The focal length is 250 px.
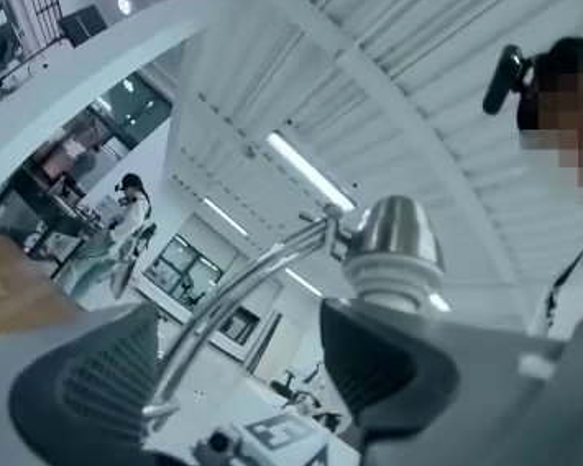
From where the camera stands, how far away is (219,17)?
1402mm

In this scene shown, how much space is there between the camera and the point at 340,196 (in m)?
2.402

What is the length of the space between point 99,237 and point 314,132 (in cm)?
221.3

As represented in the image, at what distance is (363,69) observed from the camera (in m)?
1.448

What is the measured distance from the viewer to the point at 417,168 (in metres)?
2.116

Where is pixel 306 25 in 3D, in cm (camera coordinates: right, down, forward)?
(16.0, -134.2, 128.6)

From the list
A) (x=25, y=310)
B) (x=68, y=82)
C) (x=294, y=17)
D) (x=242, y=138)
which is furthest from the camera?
(x=242, y=138)

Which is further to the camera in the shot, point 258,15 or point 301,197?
point 301,197

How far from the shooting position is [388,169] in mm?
2294

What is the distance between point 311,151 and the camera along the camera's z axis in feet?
8.463

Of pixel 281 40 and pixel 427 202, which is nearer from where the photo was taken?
pixel 281 40

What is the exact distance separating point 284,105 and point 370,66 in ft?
3.150

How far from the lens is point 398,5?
3.466 ft

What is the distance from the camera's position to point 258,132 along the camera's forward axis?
2.699 metres

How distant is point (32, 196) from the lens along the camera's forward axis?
106.3 cm

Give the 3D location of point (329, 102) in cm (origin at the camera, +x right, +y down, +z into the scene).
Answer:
(35.7, -108.9, 193.2)

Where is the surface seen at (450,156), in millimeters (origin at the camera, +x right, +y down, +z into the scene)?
(1282, -543, 1801)

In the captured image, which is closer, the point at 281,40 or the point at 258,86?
the point at 281,40

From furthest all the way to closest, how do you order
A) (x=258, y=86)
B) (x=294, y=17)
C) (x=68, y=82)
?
(x=258, y=86) > (x=294, y=17) > (x=68, y=82)

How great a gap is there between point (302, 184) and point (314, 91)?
1.446 metres

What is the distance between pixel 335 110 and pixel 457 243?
6.742 feet

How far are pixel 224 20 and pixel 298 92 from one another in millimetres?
921

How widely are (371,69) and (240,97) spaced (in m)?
1.451
